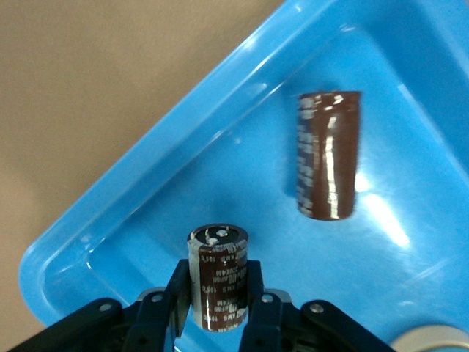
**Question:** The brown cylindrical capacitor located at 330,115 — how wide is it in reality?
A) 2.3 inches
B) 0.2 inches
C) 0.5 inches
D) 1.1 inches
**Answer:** D

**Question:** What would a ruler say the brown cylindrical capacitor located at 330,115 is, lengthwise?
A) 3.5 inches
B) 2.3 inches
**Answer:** B

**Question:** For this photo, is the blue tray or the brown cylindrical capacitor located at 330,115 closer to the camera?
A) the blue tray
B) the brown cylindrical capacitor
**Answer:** B

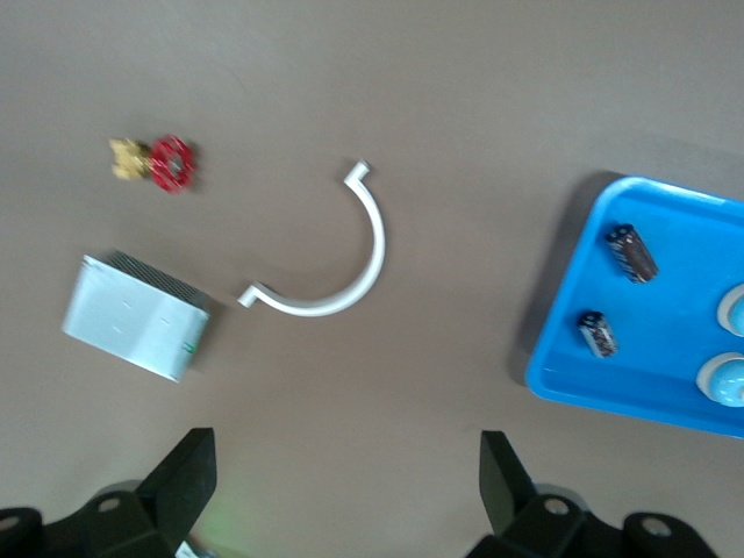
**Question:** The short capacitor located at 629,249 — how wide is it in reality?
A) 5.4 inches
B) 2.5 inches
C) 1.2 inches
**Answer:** C

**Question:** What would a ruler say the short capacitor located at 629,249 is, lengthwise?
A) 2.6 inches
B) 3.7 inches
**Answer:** A

